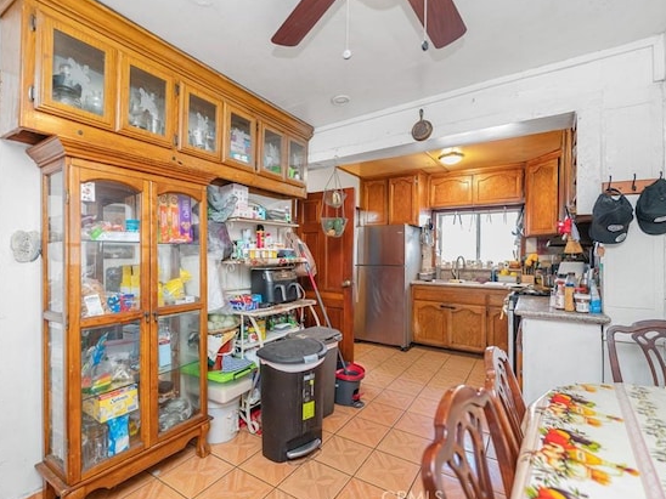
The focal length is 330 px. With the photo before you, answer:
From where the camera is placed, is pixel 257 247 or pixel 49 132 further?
pixel 257 247

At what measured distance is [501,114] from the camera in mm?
2252

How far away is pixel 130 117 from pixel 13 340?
1.29 metres

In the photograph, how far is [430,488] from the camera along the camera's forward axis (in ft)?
1.99

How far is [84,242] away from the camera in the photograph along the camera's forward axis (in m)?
1.66

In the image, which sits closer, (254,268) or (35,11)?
(35,11)

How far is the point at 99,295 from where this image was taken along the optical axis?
65.2 inches

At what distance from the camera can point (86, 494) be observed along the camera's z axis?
156cm

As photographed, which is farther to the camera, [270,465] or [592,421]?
[270,465]

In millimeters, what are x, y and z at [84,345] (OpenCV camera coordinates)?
(-1267, 488, 1651)

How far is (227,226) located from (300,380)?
1.33 metres

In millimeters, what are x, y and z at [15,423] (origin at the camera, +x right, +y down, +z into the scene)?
(-1601, 874, 1623)

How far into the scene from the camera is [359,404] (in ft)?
9.23

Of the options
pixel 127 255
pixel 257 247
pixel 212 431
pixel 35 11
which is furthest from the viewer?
pixel 257 247

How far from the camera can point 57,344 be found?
65.2 inches

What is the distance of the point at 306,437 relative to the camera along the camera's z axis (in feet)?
7.03

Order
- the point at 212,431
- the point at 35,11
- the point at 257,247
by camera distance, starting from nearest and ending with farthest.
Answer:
the point at 35,11
the point at 212,431
the point at 257,247

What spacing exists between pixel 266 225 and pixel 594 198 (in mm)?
2361

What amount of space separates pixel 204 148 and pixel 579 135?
235 centimetres

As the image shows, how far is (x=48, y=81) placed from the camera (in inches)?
57.0

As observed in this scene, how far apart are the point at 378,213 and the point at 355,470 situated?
3333 millimetres

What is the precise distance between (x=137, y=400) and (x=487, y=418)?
1759 millimetres

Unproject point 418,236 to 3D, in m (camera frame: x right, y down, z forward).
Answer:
(1.21, -0.19, 4.75)
